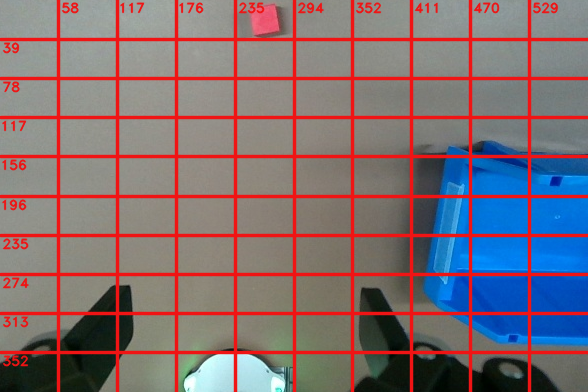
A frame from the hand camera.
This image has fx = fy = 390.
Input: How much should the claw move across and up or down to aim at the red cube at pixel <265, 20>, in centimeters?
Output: Right 0.2 centimeters and up 22.1 centimeters.
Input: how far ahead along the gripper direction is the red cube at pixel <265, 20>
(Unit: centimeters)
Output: 36.1 centimeters.
